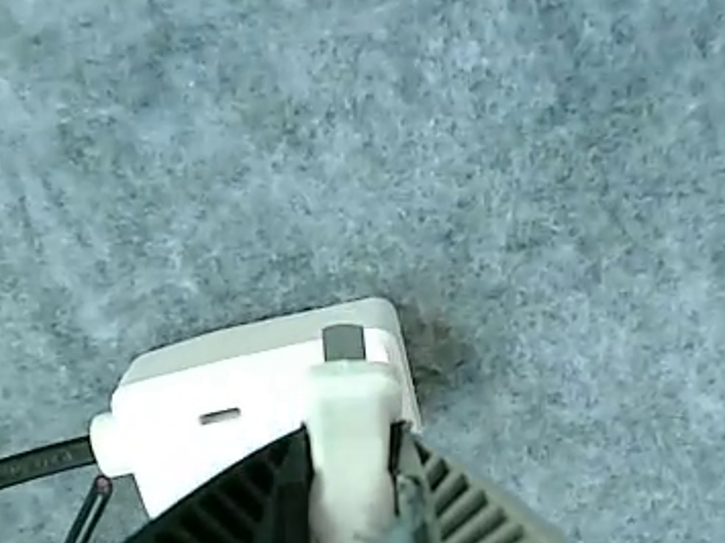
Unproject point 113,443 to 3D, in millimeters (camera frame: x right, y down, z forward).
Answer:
(-48, 33, 176)

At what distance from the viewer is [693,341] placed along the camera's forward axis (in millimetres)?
183

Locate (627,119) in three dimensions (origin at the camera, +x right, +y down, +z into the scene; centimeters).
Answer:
(4.8, -2.8, 17.0)

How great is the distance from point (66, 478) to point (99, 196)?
67 millimetres

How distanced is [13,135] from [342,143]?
0.063 m

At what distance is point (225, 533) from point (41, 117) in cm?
10.1

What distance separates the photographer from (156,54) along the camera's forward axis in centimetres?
17.2

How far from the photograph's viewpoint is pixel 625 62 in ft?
0.546

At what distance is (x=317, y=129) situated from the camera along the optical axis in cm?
17.5

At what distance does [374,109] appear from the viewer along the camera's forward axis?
17.3 cm

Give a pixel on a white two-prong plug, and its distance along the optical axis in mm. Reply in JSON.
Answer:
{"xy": [352, 521], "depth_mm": 127}

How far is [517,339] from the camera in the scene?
0.186m

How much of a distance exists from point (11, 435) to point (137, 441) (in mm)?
43

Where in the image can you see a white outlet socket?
(233, 411)

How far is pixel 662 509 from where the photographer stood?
0.198m

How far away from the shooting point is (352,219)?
0.180 metres
